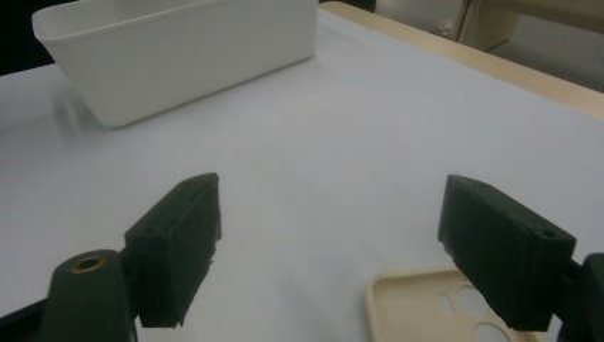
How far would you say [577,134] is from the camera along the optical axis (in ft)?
0.894

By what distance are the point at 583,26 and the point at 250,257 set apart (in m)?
1.707

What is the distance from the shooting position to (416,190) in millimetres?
236

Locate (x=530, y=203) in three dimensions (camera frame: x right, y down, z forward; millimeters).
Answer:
(166, 23, 223)

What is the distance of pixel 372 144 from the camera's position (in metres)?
0.276

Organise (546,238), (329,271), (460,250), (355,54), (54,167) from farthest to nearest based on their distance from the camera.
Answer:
(355,54) → (54,167) → (329,271) → (460,250) → (546,238)

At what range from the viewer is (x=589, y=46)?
1.827 m

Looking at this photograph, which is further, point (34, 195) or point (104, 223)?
point (34, 195)

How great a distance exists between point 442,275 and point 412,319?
0.034m

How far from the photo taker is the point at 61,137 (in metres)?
0.301

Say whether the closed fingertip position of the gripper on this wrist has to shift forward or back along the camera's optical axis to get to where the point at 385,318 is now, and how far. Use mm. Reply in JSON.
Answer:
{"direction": "forward", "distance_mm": 59}

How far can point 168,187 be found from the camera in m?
0.249

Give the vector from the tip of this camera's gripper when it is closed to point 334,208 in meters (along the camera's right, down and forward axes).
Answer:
(0.015, 0.021, 0.115)

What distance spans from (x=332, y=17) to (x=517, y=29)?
85.97 inches

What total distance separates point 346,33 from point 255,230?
1.145 feet

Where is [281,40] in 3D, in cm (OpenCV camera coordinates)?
(-2.3, -14.8, 35.0)

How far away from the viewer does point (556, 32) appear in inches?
78.11

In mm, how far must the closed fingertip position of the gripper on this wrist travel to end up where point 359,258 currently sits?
103

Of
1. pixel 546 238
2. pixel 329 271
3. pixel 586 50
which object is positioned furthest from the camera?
pixel 586 50

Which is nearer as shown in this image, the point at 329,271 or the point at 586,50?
the point at 329,271

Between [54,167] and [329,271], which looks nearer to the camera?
[329,271]

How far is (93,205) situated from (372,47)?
36.4cm

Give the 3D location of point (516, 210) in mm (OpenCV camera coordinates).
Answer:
(53, 10, 75)

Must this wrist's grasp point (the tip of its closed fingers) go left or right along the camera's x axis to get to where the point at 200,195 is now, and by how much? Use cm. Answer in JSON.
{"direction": "left", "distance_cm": 3.5}

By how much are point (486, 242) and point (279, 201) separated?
0.168 metres

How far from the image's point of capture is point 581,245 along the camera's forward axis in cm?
19.6

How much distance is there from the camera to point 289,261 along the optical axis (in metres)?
0.199
